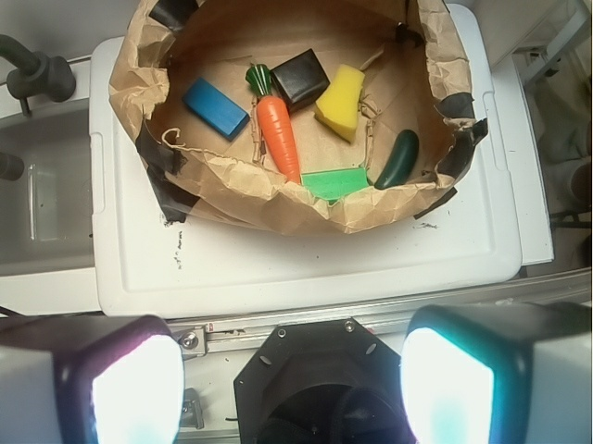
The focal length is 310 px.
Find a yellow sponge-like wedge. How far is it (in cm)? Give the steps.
Pixel: (336, 110)
Opposite edges: (334, 131), (344, 65)
Size in pixels = √((344 - 334)² + (131 - 65)²) = 67 px
Real size ≈ 6.3 cm
Depth = focal length × real size / size in pixels = 310 × 6.3 / 67 = 29.1 cm
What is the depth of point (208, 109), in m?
0.295
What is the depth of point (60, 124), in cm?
33.8
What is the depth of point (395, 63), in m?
0.307
